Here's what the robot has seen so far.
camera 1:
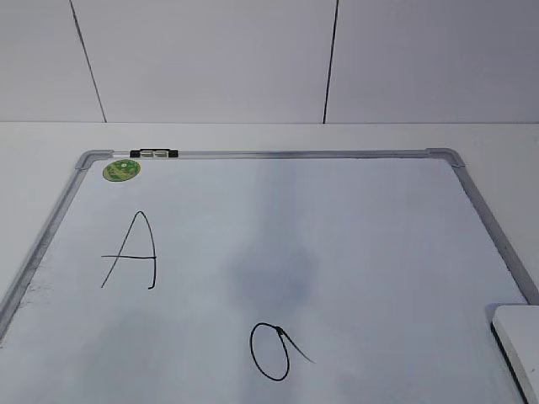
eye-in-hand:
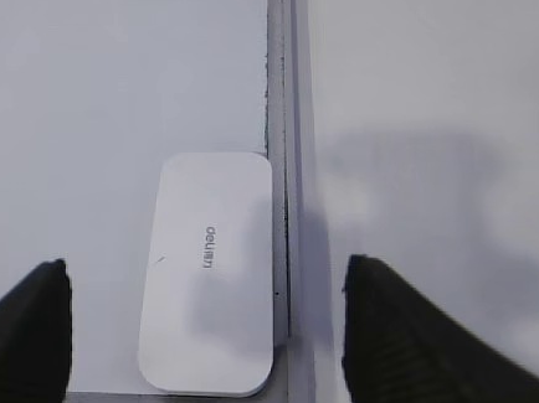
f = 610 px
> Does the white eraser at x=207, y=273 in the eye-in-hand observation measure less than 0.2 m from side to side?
Yes.
